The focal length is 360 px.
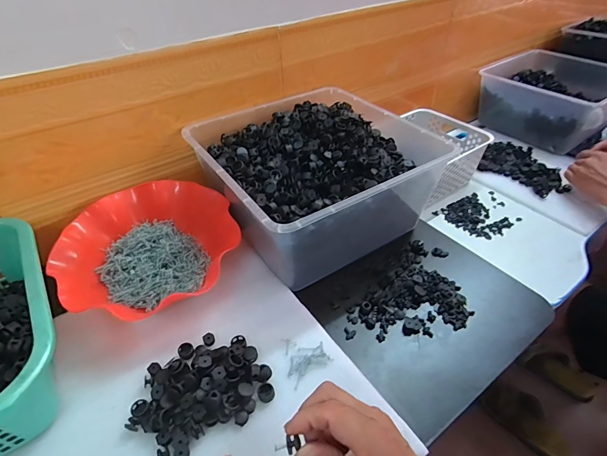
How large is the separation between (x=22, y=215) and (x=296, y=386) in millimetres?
435

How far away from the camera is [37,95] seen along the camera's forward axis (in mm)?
447

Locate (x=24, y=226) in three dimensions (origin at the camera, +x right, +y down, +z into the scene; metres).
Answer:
(-0.343, -0.002, 0.447)

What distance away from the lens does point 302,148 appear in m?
0.545

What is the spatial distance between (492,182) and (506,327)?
52.4cm

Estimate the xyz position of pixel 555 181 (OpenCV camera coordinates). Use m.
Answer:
(0.583, -0.107, 0.841)

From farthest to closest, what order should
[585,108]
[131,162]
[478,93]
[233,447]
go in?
[478,93], [585,108], [131,162], [233,447]

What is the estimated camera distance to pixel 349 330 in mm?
445

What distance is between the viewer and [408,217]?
542 millimetres

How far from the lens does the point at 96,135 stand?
0.504 meters

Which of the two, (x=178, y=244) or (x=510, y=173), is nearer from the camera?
(x=178, y=244)

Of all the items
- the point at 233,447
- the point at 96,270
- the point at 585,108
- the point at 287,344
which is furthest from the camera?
the point at 585,108

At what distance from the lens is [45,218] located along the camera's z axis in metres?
0.515

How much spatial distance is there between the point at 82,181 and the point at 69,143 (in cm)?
5.8

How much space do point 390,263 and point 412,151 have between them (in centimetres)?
18.7

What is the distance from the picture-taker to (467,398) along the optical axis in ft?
1.282

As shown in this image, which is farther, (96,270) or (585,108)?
(585,108)

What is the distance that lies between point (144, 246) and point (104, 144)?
0.517ft

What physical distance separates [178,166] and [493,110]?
0.924 metres

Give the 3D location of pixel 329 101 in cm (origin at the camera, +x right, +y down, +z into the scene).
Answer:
(4.8, -23.2, 66.8)

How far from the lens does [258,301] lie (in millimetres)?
472

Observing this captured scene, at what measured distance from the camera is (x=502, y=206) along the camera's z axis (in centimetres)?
80.2

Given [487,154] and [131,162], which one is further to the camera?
[487,154]
